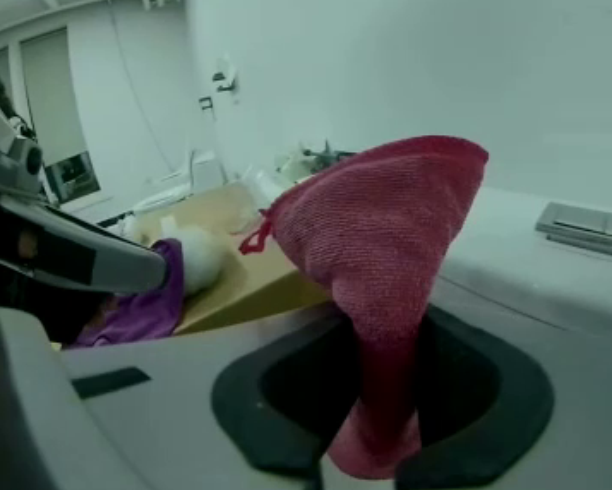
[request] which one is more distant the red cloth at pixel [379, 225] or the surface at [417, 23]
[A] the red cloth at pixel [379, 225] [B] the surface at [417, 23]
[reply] [B] the surface at [417, 23]
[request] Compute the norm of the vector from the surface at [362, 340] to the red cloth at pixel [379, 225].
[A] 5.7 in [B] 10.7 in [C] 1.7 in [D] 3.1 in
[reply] [C] 1.7 in
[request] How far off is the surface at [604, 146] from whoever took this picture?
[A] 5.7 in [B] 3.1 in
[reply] [A] 5.7 in
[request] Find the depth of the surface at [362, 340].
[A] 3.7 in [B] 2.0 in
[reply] [A] 3.7 in
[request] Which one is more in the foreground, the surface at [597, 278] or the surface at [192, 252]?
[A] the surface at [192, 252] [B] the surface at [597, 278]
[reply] [B] the surface at [597, 278]
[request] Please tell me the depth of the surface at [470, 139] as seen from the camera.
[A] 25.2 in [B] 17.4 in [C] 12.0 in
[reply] [C] 12.0 in
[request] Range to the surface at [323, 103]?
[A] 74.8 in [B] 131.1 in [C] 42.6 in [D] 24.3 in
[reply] [D] 24.3 in
